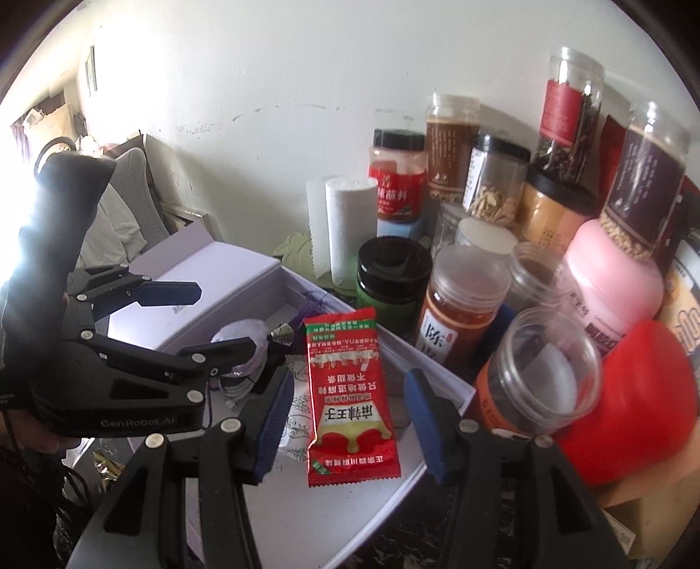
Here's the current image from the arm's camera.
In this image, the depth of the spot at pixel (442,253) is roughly 19.1 centimeters.
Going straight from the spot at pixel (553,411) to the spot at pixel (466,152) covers 23.8 centimeters.
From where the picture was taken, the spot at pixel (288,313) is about 30.1 centimeters away.
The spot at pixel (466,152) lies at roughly 21.9 centimeters from the camera.
